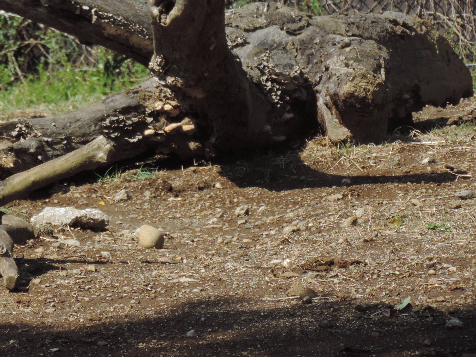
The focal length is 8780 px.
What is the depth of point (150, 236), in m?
25.361
